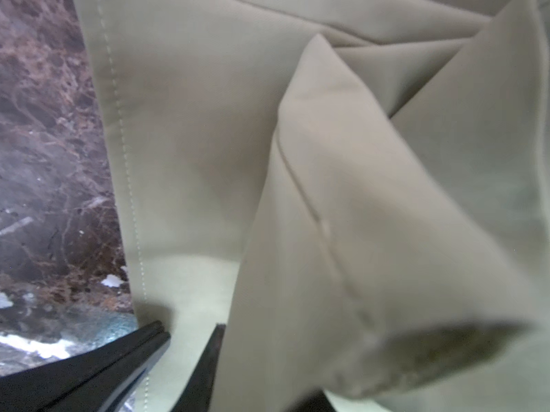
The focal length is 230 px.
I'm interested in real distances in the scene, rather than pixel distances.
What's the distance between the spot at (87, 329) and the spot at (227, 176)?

12.2 cm

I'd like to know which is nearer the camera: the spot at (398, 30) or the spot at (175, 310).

the spot at (398, 30)

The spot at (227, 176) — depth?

10.9 cm

